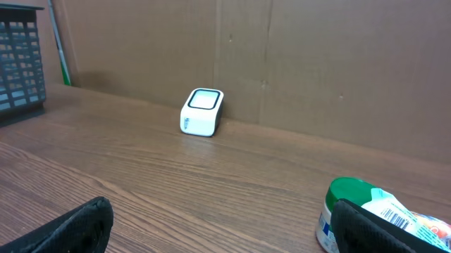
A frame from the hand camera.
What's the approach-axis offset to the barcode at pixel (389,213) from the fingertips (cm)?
Around 9.1 centimetres to go.

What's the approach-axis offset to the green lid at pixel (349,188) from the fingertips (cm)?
Around 15.0 centimetres to go.

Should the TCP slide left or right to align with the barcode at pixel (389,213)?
Right, that's it.

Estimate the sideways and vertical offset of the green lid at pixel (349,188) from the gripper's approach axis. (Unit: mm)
It's 153 millimetres to the right and 115 millimetres down.

